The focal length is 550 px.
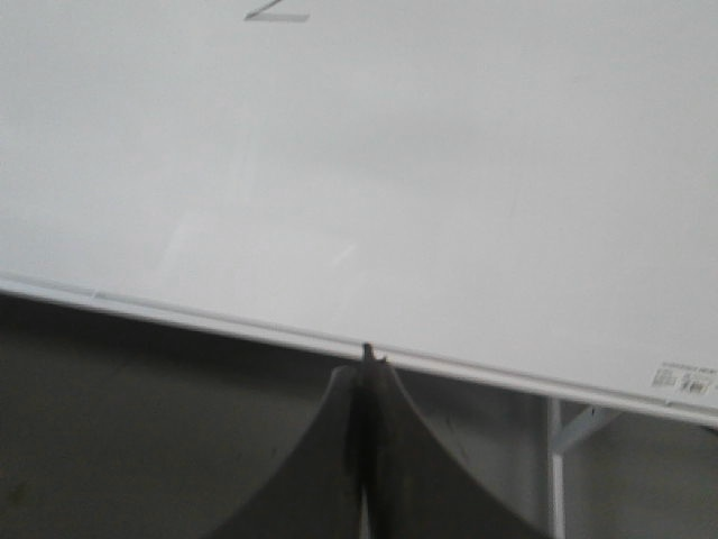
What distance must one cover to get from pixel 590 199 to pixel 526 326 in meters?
0.118

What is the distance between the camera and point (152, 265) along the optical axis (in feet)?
1.618

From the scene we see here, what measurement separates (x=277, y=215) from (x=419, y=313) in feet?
0.482

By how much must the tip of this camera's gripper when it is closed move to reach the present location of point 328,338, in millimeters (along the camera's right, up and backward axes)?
(-28, -42, -382)

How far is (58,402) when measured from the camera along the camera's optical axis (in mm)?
1172

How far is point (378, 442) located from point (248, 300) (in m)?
0.423

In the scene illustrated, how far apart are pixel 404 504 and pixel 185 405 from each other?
3.944 feet

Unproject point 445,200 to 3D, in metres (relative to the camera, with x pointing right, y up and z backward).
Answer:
(0.070, 0.044, -0.430)

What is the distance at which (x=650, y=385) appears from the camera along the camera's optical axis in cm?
47.4

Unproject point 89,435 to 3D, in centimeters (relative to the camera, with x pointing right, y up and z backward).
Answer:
(-54.4, -36.4, -113.7)

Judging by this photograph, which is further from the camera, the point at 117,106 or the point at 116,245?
the point at 116,245

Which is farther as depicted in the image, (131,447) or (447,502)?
(131,447)

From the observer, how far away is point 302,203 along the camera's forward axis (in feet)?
1.467

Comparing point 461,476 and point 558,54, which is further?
point 558,54

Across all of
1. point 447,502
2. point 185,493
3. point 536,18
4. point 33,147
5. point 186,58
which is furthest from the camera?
point 185,493

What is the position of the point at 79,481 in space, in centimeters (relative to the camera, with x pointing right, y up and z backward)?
(-53.8, -43.6, -108.5)

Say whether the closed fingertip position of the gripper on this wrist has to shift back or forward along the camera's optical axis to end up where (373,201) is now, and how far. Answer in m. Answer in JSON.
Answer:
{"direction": "forward", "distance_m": 0.321}

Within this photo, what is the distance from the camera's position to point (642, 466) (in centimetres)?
114.5

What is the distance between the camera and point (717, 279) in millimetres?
426

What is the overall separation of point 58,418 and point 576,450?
42.25 inches

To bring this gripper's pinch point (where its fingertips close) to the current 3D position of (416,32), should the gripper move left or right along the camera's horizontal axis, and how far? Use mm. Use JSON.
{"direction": "right", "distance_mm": 39}

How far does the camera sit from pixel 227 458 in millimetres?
1120

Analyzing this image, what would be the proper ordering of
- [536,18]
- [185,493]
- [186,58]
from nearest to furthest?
[536,18]
[186,58]
[185,493]

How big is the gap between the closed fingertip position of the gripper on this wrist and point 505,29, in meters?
0.331

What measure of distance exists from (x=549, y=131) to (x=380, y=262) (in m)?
0.163

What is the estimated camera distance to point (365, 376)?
0.106 meters

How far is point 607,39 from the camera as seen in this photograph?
0.368 m
